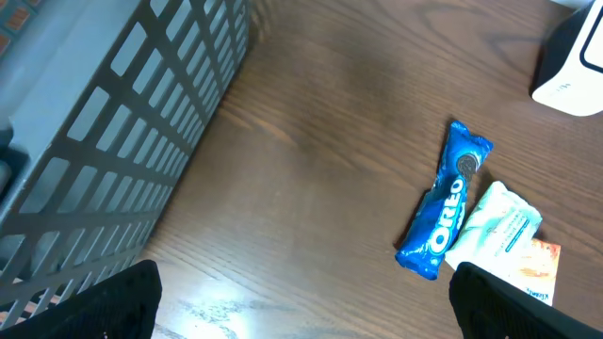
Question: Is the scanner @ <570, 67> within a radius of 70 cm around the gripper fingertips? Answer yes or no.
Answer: yes

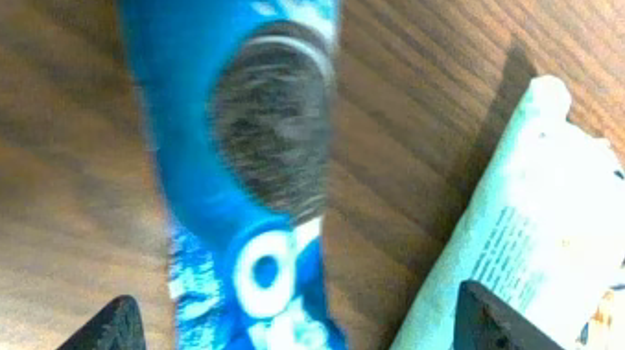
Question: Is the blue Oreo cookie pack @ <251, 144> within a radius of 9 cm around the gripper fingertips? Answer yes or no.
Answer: yes

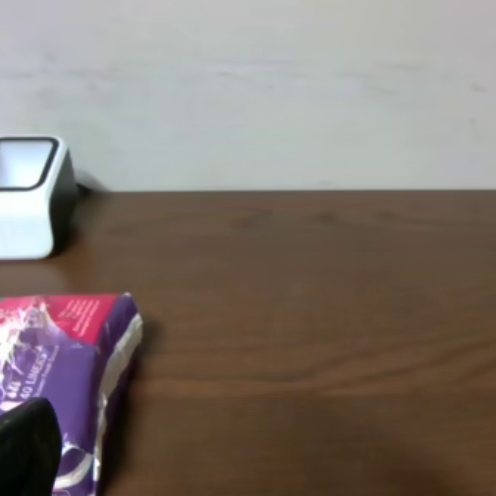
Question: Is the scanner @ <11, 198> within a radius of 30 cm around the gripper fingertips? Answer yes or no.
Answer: no

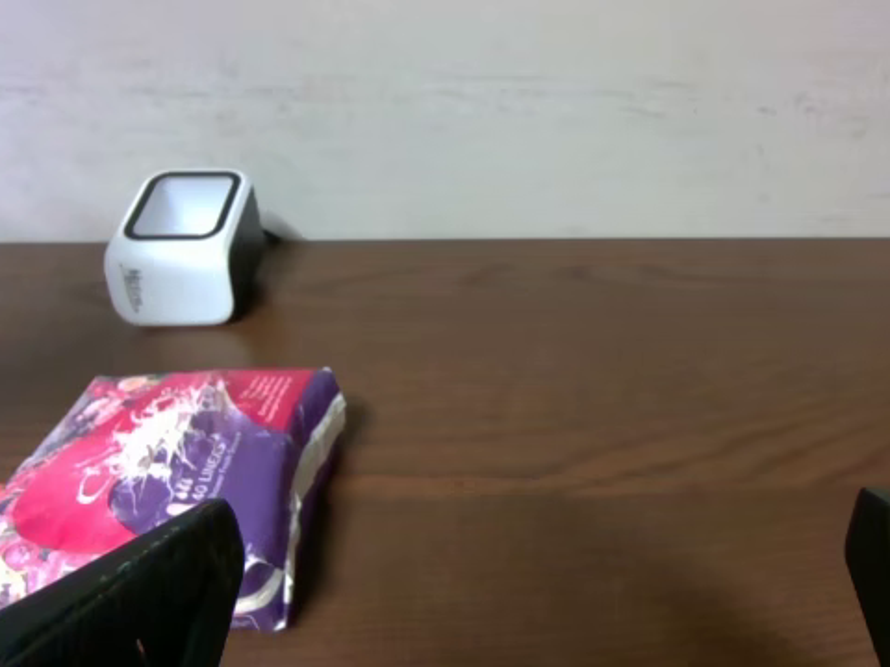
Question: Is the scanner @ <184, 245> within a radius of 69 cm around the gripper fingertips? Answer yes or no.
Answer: yes

